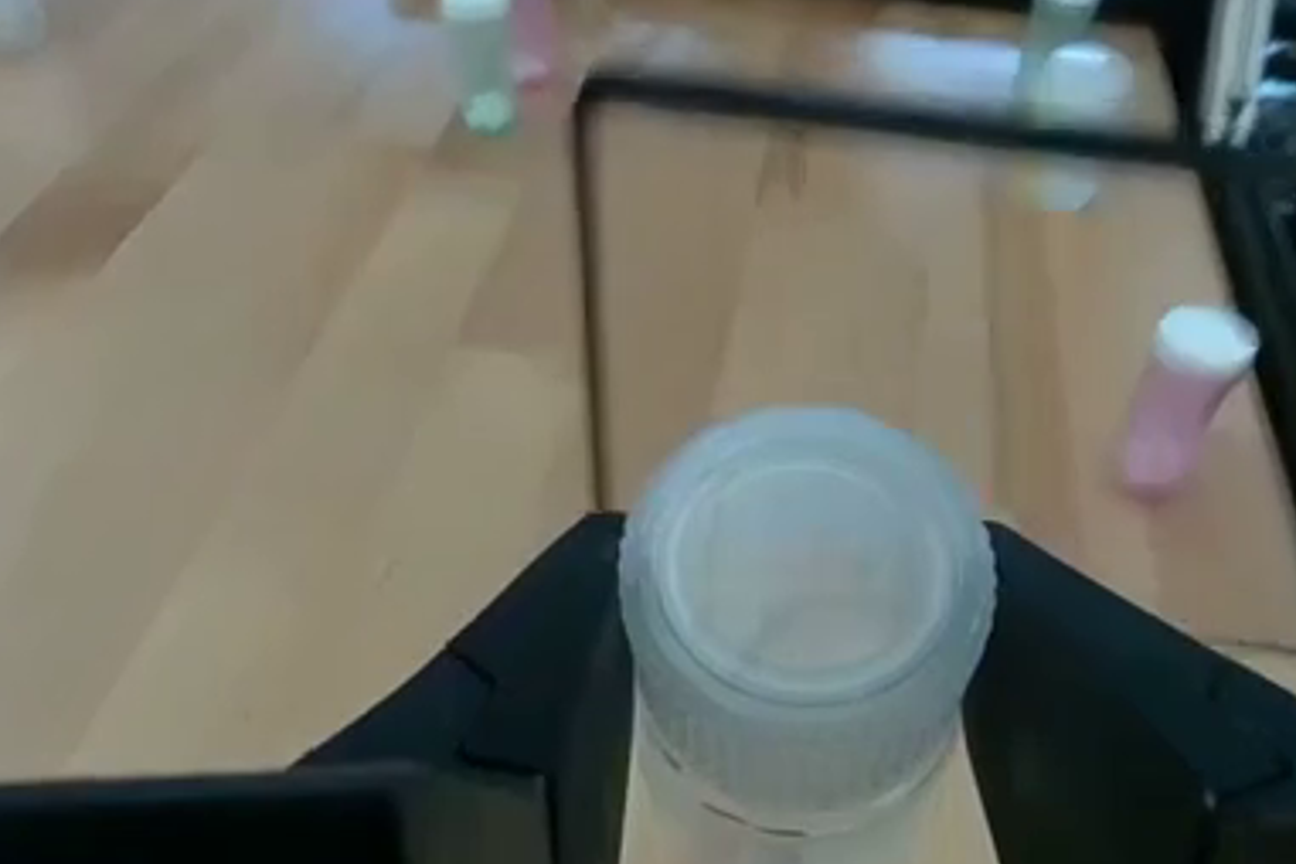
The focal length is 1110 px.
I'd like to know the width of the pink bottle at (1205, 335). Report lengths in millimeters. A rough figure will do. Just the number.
24

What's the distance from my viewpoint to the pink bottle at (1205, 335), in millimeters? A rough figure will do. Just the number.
317

